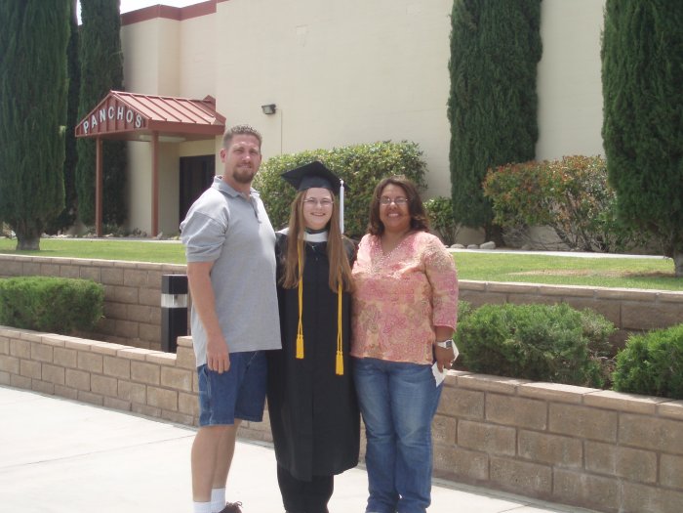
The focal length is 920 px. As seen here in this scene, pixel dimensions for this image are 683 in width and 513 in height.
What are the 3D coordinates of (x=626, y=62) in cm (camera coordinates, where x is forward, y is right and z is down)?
(795, 246, -168)

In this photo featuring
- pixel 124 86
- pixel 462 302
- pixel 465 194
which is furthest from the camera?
pixel 124 86

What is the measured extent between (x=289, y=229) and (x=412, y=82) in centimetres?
1327

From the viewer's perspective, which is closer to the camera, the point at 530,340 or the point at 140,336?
the point at 530,340

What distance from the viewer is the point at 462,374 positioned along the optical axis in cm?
575

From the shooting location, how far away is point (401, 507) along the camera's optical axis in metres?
4.43

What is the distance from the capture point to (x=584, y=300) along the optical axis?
20.9 feet

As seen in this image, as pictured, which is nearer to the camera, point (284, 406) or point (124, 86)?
point (284, 406)

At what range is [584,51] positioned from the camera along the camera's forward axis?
14875 mm

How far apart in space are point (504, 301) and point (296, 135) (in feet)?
44.2

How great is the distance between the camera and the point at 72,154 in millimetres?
25328

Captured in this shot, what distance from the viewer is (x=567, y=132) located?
1502cm

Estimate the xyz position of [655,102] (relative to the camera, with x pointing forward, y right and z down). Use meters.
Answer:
(7.84, 2.67, -1.31)

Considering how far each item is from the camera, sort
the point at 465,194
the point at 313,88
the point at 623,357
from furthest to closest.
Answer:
the point at 313,88
the point at 465,194
the point at 623,357

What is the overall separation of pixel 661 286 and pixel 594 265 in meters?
2.60

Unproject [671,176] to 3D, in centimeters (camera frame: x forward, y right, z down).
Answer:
(779, 280, -68)

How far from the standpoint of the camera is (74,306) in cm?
960

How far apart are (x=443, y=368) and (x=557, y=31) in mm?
12007

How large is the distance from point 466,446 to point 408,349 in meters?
1.60

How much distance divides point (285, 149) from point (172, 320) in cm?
1196

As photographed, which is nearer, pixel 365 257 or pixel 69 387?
pixel 365 257

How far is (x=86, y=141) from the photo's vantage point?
78.9 ft

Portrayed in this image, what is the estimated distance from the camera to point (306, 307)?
441 centimetres
